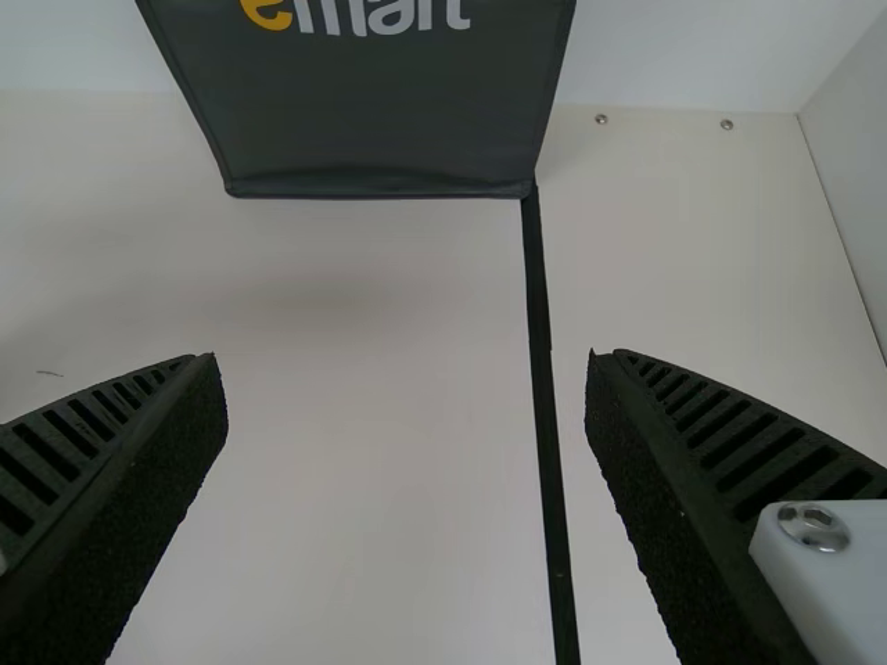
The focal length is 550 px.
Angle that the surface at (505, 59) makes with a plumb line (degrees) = 4
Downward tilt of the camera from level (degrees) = 65
